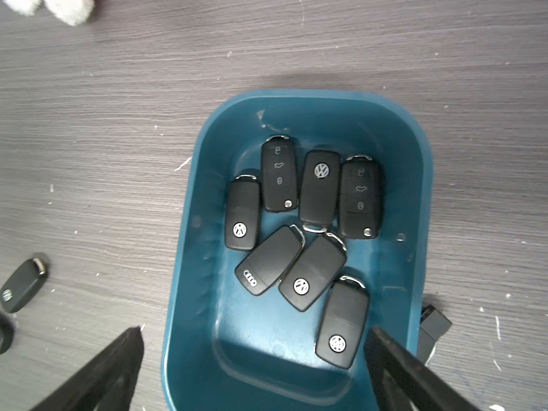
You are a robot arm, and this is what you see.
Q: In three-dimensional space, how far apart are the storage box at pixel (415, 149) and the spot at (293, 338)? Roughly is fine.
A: About 0.18m.
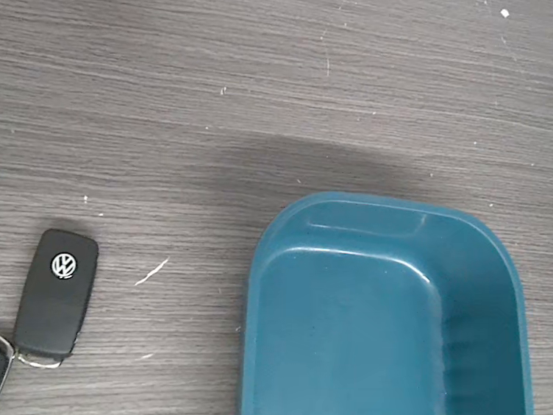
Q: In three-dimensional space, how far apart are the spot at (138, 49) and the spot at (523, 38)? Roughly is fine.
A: About 0.33m.
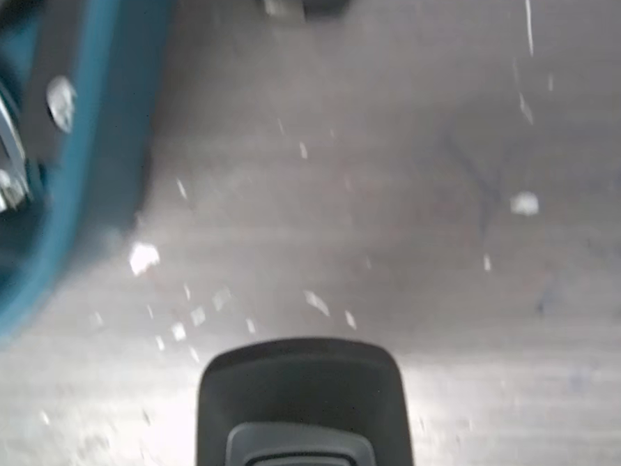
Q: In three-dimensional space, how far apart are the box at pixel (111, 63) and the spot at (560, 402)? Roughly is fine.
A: About 0.17m.
